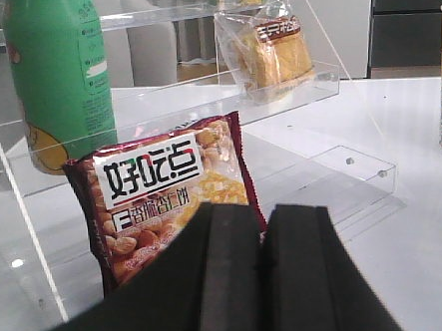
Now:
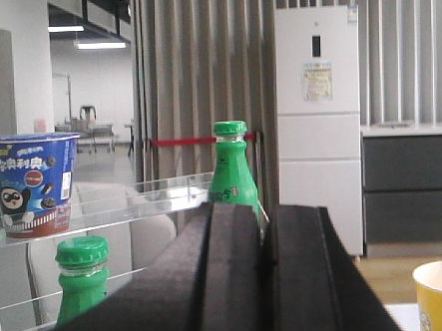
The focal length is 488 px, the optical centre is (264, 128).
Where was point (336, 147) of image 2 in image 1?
out of view
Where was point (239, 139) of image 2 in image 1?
out of view
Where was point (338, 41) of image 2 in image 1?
out of view
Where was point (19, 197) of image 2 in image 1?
out of view
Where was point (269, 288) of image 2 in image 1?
on the gripper
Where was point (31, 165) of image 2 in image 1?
out of view
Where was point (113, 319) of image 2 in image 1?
on the gripper
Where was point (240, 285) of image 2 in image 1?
on the gripper
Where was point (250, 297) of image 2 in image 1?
on the gripper
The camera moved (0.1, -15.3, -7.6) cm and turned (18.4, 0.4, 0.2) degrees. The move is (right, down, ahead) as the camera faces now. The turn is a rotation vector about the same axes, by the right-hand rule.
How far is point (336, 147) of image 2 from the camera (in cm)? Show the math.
Same point in image 1: out of view, so can't triangulate
Depth ≈ 343.7 cm
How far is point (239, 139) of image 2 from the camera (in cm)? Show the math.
Same point in image 1: out of view, so can't triangulate
Depth ≈ 60.3 cm
